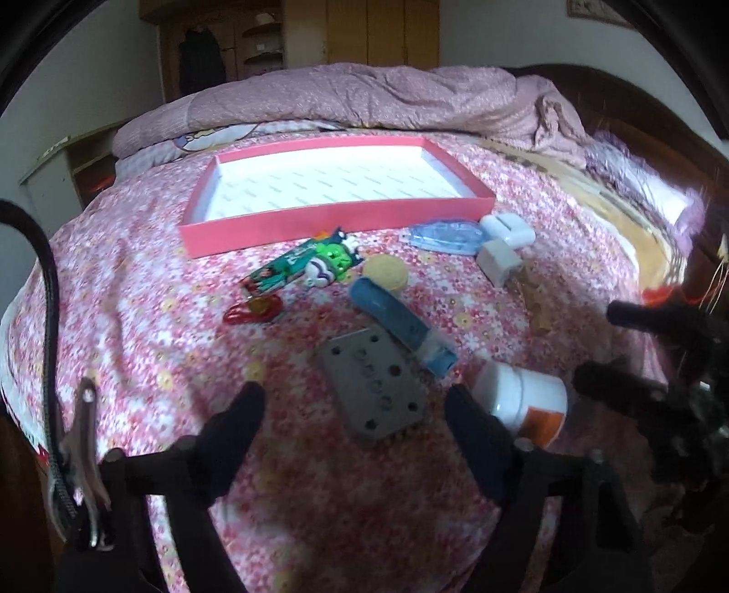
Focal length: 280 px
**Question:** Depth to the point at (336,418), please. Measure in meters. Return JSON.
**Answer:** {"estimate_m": 0.132}

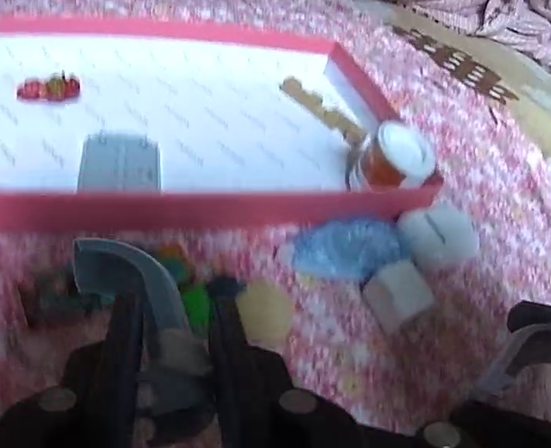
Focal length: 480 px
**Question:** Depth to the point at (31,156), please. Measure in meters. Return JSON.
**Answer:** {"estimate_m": 0.230}

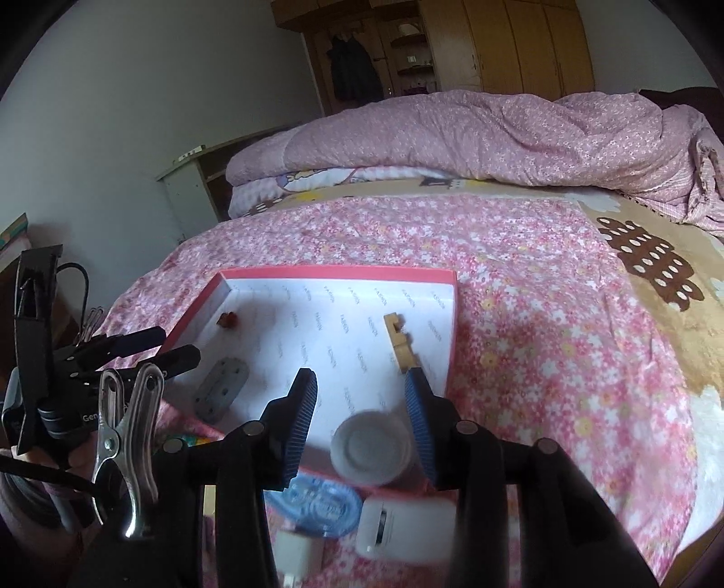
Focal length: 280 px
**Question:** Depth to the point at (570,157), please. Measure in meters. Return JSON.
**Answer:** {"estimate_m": 0.372}

